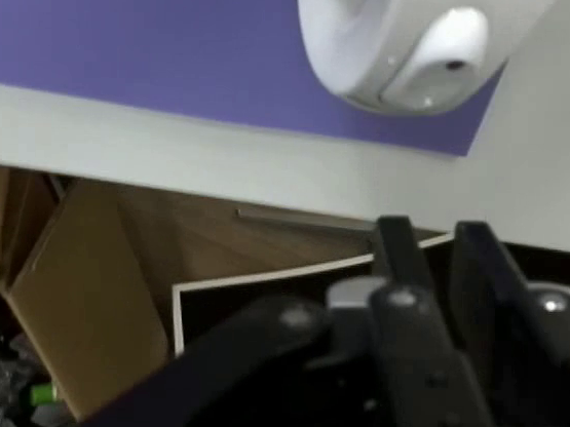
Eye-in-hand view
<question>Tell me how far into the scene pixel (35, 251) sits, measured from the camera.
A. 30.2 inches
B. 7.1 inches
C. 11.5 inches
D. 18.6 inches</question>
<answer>A</answer>
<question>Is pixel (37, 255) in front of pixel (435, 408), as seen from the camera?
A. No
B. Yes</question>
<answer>A</answer>
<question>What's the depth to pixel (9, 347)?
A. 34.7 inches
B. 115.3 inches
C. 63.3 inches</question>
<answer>A</answer>
